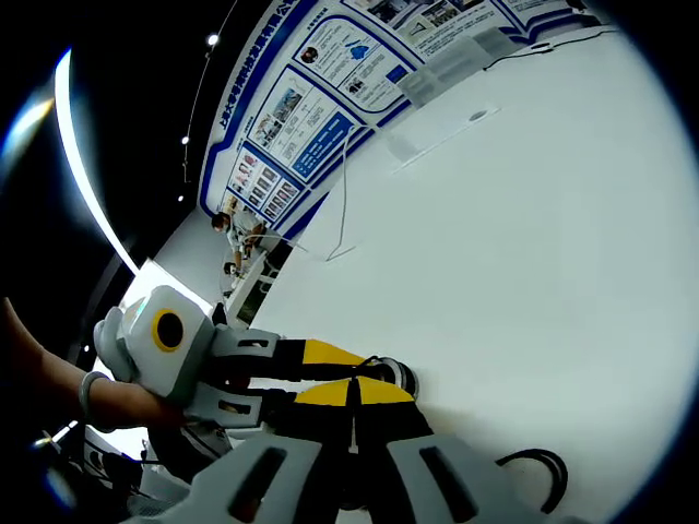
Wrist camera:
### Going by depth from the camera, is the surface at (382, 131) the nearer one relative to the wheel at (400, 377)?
No

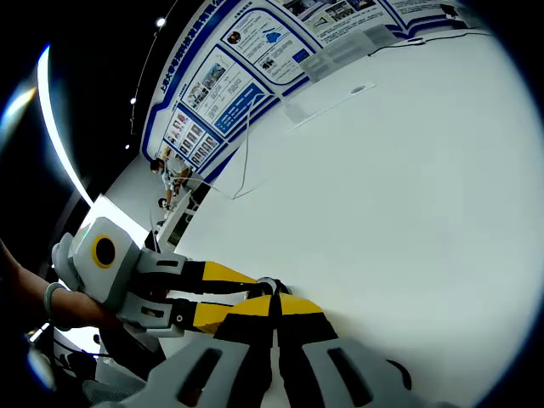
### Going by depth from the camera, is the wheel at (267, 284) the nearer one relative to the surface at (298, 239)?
Yes

